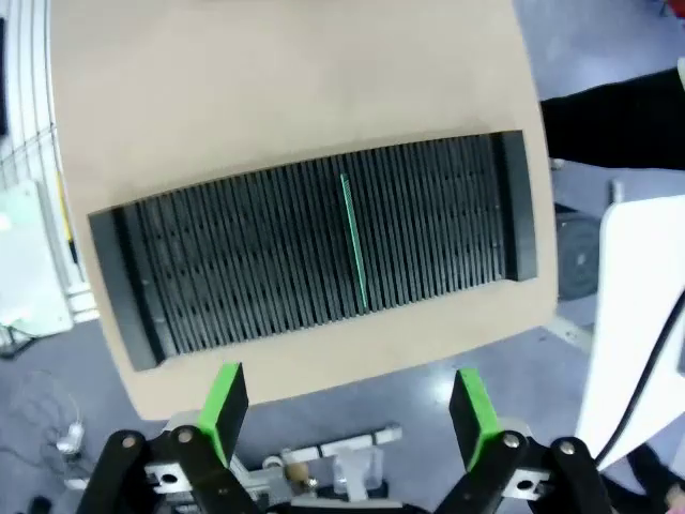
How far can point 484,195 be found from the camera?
1.387 feet

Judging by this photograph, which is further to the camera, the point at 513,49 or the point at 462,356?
the point at 462,356

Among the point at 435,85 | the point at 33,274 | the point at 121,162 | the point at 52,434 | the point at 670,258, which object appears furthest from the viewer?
the point at 52,434

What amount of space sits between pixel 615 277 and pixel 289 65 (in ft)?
1.95

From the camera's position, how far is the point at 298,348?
1.450 ft

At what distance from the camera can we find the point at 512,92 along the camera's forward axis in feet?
1.39

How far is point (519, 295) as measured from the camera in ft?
1.59

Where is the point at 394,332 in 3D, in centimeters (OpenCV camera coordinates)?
(6.4, 8.0, 46.1)

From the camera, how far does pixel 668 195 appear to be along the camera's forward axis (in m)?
1.64

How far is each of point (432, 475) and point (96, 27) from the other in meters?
2.07

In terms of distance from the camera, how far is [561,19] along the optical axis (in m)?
1.28

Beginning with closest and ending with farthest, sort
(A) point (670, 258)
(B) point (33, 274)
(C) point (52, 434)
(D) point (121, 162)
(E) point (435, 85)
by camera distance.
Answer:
(D) point (121, 162) < (E) point (435, 85) < (B) point (33, 274) < (A) point (670, 258) < (C) point (52, 434)

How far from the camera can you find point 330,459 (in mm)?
1546

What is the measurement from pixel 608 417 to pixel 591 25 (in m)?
1.79

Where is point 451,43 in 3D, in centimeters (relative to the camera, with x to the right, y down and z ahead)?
(13.3, -27.2, 39.8)

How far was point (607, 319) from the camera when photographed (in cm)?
54.9

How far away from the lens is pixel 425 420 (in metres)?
1.60

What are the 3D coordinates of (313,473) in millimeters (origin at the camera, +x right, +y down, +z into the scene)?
(-130, 926, 1547)

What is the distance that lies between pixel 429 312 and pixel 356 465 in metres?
1.34

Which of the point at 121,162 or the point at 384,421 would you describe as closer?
the point at 121,162

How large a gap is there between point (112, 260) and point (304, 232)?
0.20m

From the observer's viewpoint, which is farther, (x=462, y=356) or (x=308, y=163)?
(x=462, y=356)

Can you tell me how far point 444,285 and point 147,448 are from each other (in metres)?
0.39
